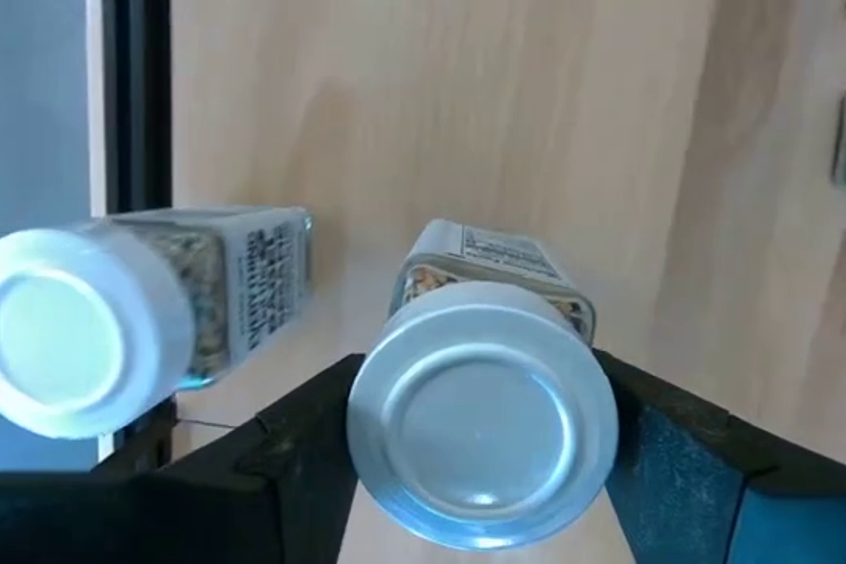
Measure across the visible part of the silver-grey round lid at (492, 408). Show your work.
Actual size ≈ 4.5 cm
Endpoints: (388, 513), (572, 329)
Size in the image = sqrt((572 - 388)^2 + (513 - 329)^2) = 260 px
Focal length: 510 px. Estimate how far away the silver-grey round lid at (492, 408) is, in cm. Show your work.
Distance = focal length * actual size / size in the image = 510 * 4.5 / 260 = 8.8 cm
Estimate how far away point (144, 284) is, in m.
0.102
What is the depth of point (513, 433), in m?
0.085
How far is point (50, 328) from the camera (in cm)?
10.4
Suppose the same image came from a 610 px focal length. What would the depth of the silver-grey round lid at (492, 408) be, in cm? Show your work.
Distance = focal length * actual size / size in the image = 610 * 4.5 / 260 = 10.6 cm
